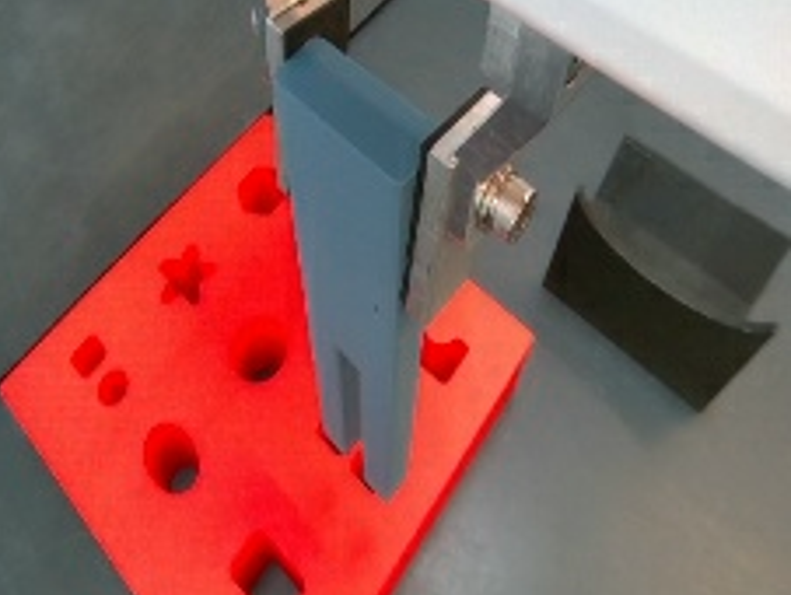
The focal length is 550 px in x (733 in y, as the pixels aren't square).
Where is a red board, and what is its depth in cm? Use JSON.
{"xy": [190, 362], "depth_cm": 32.7}
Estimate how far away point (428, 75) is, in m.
0.486
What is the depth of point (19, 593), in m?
0.327
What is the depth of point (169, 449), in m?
0.329
